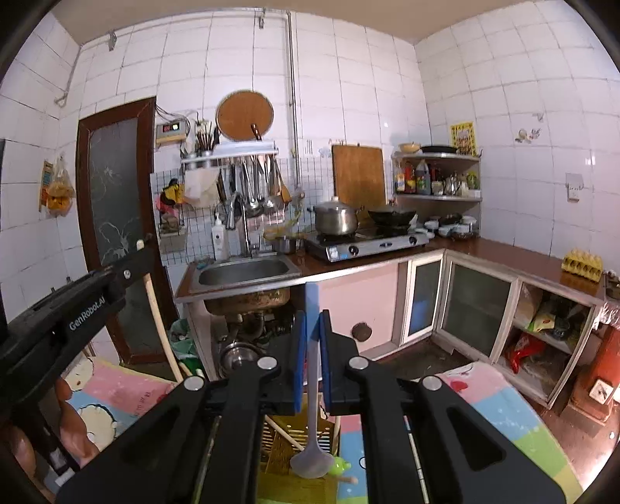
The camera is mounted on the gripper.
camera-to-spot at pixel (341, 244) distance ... 1198 millimetres
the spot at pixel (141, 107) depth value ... 1041 millimetres
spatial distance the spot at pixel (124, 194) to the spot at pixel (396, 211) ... 1734 millimetres
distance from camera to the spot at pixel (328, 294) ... 1188 millimetres
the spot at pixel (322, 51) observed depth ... 1358 millimetres
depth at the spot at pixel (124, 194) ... 1159 millimetres
